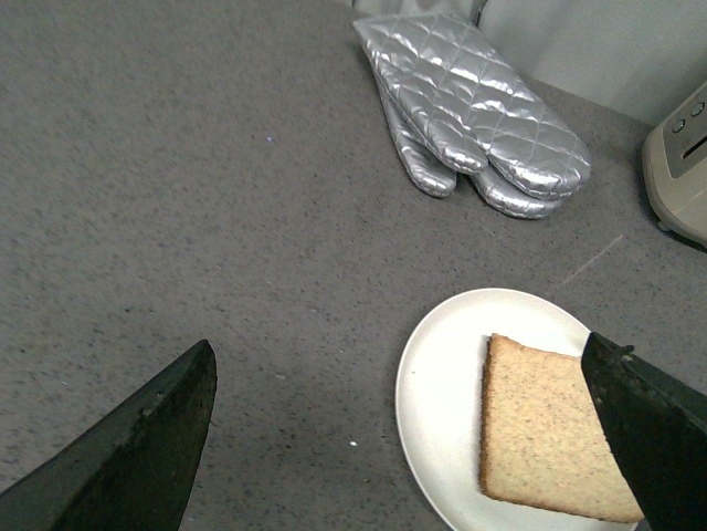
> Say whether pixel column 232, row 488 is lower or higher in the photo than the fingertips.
In the photo, pixel column 232, row 488 appears lower than the fingertips.
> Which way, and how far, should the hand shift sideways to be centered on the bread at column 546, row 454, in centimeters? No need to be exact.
I'd say 12 cm to the right.
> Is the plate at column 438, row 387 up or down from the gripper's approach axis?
It's down in the gripper's frame.
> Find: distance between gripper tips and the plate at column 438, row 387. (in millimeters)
It measures 223 mm.
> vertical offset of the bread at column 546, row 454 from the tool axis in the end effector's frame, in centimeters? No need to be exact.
You'd move 18 cm down.
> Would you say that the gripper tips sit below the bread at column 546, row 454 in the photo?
No.
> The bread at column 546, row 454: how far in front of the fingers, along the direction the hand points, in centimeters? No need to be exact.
Something like 11 cm.
